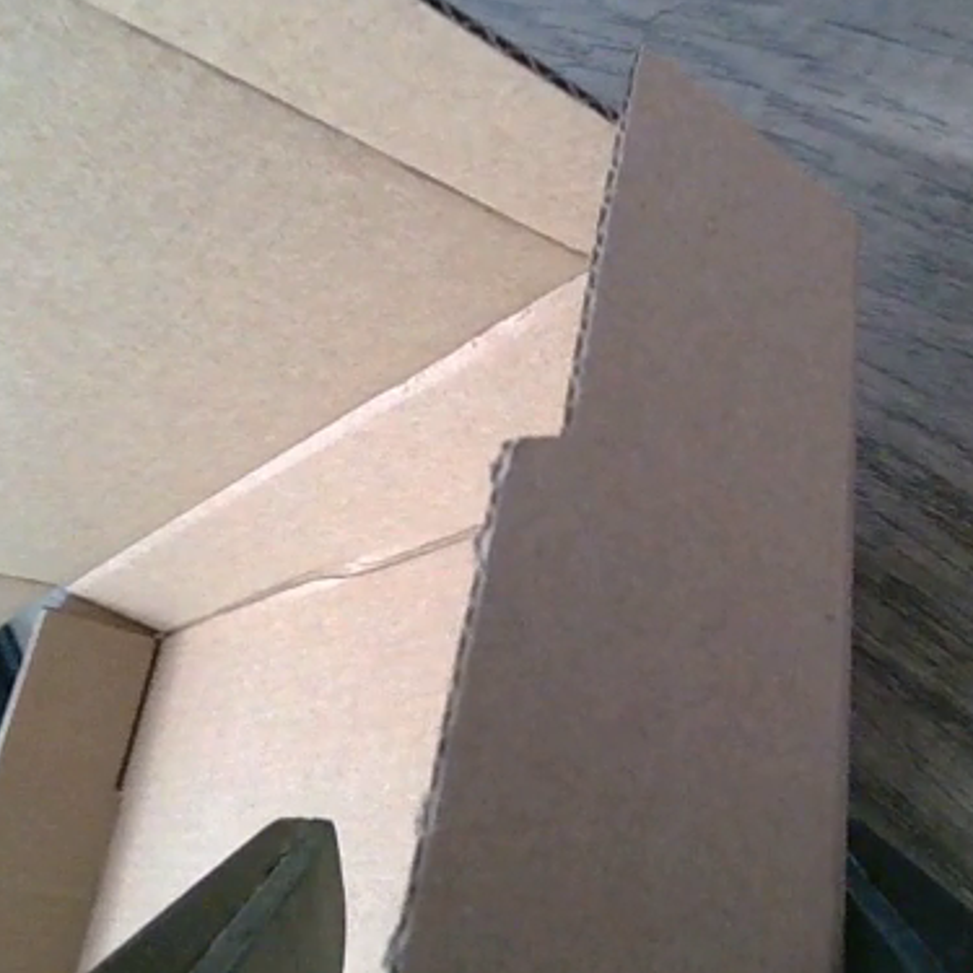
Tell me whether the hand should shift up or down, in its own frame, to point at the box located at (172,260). Up
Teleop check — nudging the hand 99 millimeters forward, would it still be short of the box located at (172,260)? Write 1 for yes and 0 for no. 0
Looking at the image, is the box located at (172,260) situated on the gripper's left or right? Left
